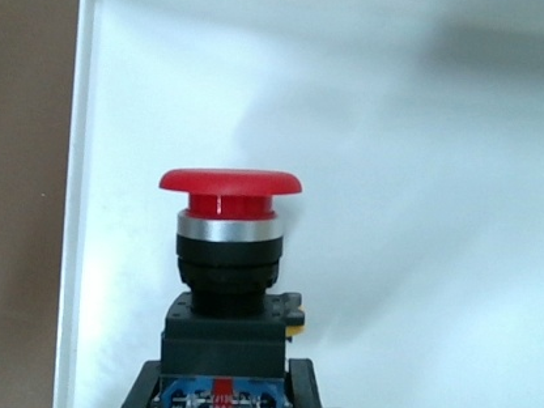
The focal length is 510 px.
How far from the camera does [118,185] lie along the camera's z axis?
206 millimetres

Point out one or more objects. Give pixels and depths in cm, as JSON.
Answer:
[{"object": "red button", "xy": [228, 267], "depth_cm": 13.9}]

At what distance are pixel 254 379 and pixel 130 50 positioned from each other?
13.7 centimetres

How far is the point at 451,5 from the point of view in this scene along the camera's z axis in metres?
0.208

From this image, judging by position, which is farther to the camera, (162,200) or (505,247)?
(505,247)

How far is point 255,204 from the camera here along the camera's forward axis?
14.2 centimetres

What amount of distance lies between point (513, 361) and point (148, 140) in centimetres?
19.2

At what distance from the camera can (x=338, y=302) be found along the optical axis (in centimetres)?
23.1

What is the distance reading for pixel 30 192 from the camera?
1.113 ft

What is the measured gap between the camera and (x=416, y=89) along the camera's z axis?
0.714 feet

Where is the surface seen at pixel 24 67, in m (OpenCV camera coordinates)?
(-0.162, -0.089, 0.325)

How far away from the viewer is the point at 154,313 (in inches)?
8.39

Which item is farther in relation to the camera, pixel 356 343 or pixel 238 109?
pixel 356 343

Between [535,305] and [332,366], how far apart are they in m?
0.096

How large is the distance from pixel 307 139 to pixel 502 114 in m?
0.085

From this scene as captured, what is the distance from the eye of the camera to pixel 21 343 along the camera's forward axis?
351 mm

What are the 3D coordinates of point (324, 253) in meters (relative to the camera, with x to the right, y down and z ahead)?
(0.023, 0.022, 0.227)

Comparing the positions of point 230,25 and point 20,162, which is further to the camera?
point 20,162
